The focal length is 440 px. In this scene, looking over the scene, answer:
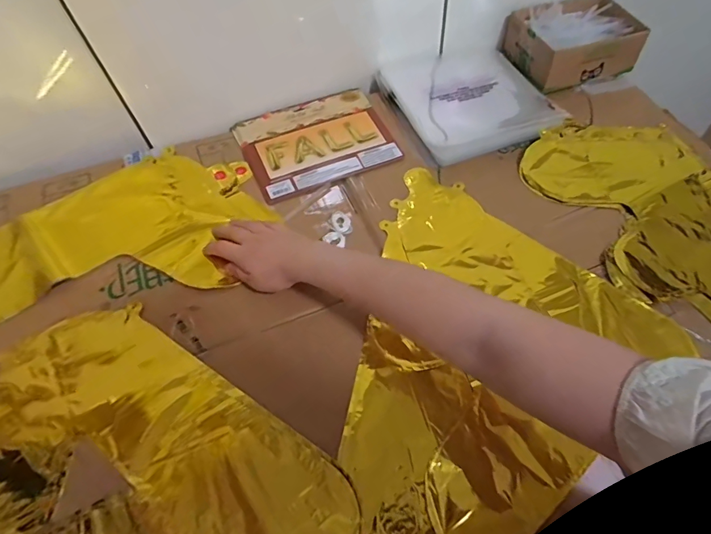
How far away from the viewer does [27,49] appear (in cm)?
56.9

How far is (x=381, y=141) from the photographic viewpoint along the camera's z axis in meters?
0.633

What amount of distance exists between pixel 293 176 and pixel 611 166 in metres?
0.463

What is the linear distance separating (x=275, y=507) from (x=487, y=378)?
227mm

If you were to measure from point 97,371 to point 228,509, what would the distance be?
0.198 meters

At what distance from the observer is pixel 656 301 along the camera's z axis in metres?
0.484

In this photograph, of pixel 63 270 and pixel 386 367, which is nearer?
pixel 386 367

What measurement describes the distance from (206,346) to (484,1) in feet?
2.109

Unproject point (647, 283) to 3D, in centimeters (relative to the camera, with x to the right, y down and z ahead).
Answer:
(35.5, 2.0, 49.2)

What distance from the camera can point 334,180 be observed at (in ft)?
1.968

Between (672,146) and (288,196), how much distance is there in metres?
0.589

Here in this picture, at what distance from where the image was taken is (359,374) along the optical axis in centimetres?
45.3

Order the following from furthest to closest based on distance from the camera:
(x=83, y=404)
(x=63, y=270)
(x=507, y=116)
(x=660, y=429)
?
(x=507, y=116), (x=63, y=270), (x=83, y=404), (x=660, y=429)

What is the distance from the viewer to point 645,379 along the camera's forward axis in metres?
0.247

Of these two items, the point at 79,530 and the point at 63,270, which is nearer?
the point at 79,530

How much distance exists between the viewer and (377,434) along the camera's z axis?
16.61 inches

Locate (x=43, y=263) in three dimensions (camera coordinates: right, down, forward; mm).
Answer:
(-350, -3, 555)

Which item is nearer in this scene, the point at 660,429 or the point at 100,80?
the point at 660,429

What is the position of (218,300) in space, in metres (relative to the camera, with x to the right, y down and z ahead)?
(-0.148, 0.037, 0.512)

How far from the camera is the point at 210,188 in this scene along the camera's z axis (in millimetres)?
601

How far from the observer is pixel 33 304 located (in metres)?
0.526

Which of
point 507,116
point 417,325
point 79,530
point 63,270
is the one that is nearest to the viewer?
point 417,325

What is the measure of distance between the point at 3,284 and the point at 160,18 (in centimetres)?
37.6
